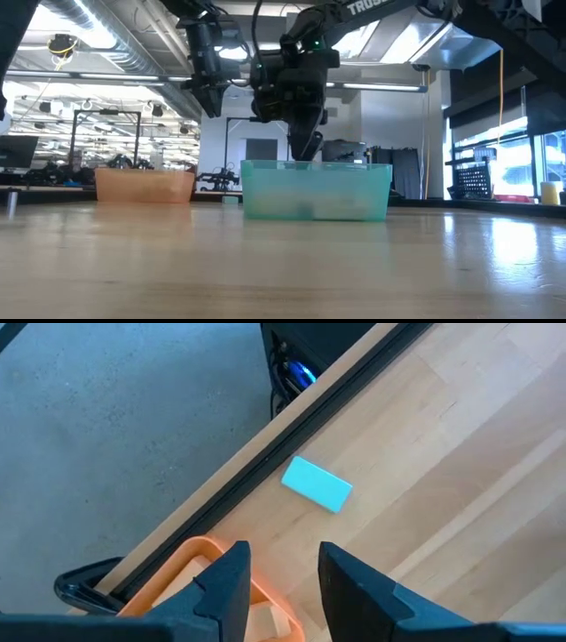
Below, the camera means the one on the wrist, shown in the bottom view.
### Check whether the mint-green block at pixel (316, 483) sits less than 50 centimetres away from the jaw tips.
Yes.

